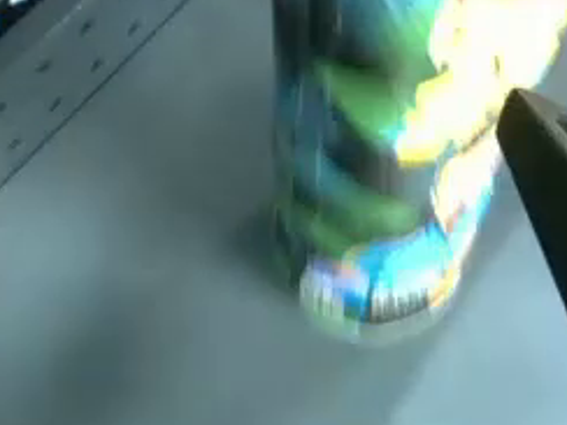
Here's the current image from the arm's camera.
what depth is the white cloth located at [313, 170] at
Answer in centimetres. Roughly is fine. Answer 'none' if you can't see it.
none
